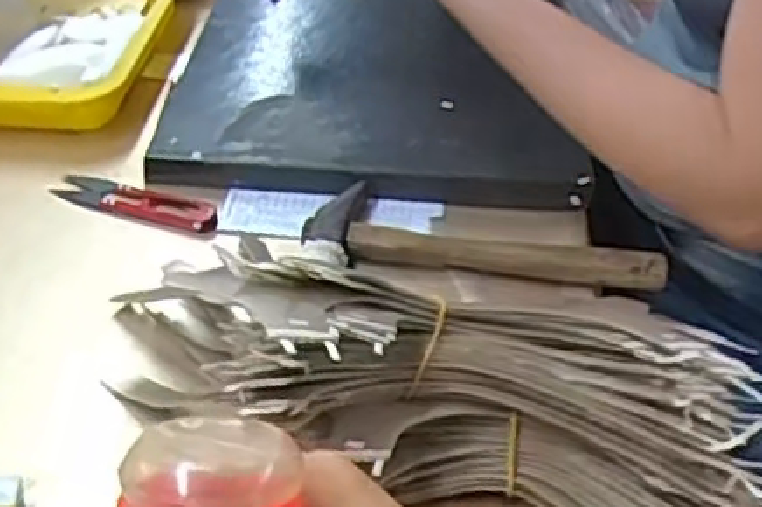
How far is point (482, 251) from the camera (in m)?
0.619
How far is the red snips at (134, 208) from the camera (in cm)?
66.1
